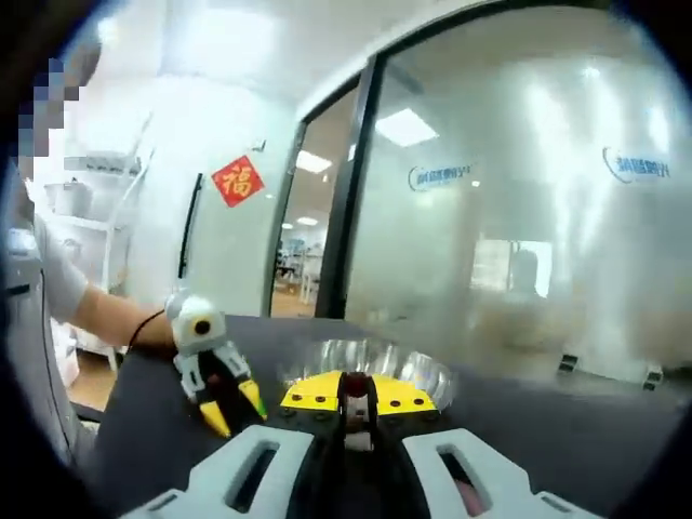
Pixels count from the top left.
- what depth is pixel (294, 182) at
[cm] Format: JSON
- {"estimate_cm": 183.1}
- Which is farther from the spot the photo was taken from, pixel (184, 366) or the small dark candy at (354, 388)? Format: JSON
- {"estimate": "pixel (184, 366)"}
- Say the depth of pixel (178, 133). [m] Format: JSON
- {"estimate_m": 1.264}
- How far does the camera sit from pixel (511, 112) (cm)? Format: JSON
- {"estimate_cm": 45.6}
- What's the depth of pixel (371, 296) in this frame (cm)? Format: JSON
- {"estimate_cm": 87.2}
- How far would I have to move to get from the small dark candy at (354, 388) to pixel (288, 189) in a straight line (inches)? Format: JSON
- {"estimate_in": 75.3}
